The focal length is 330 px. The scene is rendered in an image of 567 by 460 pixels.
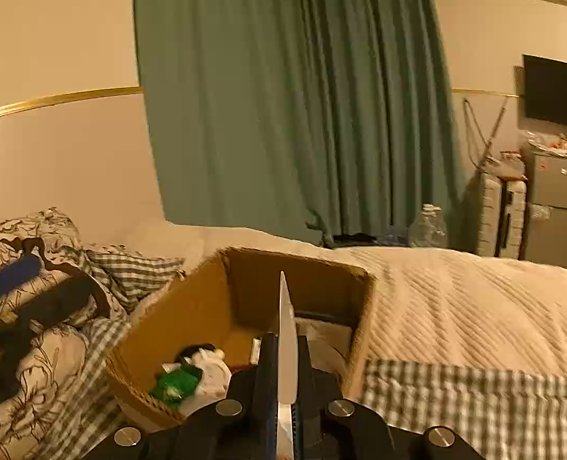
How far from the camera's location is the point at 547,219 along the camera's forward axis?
1.437 metres

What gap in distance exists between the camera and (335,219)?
8.245ft

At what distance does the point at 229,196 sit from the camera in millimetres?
1449

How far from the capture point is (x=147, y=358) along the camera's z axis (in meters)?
0.334

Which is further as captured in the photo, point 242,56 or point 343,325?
point 242,56

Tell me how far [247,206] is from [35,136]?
1.060m

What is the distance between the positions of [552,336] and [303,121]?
1.900m

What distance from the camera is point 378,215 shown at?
242.7 centimetres

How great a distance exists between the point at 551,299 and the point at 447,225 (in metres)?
1.876

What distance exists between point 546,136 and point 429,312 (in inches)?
79.18

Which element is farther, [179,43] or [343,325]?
[179,43]

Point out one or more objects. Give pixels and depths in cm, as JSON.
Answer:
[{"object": "cream quilted blanket", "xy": [494, 305], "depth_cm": 42.0}, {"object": "grey-and-white checked bedspread", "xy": [520, 432], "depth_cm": 24.8}]

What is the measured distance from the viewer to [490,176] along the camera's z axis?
1.583m

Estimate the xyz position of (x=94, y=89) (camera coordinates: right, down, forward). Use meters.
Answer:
(-0.546, -0.423, 0.774)

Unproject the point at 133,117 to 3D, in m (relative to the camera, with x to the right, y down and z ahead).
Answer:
(-0.470, -0.366, 0.912)

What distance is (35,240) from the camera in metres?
0.420

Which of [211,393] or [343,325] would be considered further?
[343,325]

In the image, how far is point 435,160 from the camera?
2039 millimetres
